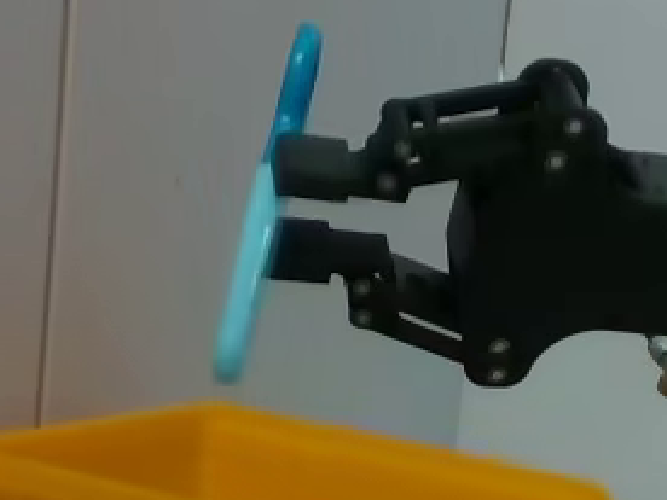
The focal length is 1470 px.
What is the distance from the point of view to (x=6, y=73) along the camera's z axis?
0.54 metres

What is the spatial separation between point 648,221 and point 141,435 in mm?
274

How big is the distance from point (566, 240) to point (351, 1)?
1.285ft

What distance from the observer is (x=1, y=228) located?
0.55 meters

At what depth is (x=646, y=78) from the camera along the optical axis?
0.87 m

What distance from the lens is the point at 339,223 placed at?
0.76 meters

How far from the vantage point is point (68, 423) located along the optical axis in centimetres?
55.3

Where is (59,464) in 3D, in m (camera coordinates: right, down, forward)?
(-0.098, 0.078, 0.540)

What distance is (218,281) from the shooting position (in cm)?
66.8

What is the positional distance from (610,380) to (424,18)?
0.25 m

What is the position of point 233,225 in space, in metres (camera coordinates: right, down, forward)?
(-0.045, -0.011, 0.673)

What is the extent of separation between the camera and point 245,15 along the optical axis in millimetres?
662

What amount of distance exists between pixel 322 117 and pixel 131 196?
0.15m

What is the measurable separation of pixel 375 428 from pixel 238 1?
0.904 feet

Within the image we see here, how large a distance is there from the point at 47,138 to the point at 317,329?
0.23m

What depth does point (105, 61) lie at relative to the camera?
0.58 m

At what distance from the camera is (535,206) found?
0.37 m

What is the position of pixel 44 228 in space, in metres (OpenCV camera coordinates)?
(-0.107, -0.008, 0.565)
